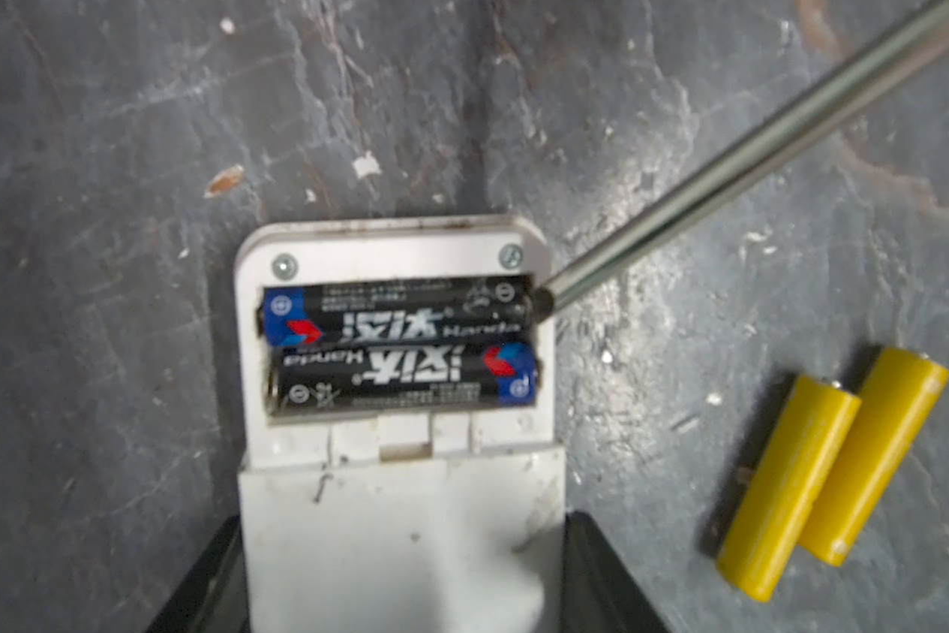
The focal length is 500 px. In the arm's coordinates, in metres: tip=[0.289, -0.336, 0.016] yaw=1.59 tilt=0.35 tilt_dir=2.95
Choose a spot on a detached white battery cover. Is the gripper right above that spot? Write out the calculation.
Detached white battery cover: pixel (406, 508)
Spot straight below the gripper: (403, 552)
Offset right in the picture ~ -0.001 m
Offset up in the picture ~ 0.014 m
Picture right, in the arm's axes = (cos(yaw), sin(yaw)) = (cos(1.59), sin(1.59)) = (-0.019, 1.000)
Picture up, in the arm's axes = (-sin(yaw), cos(yaw)) = (-1.000, -0.019)
Move = offset right * picture right + offset up * picture up = -0.001 * (-0.019, 1.000) + 0.014 * (-1.000, -0.019) = (-0.014, -0.001) m
New position = tip + move = (0.289, -0.336) + (-0.014, -0.001) = (0.275, -0.337) m
Length of the move = sqrt((-0.014)**2 + (-0.001)**2) = 0.014 m
Lined up (within 0.02 m)? 0.014 < 0.02, so yes
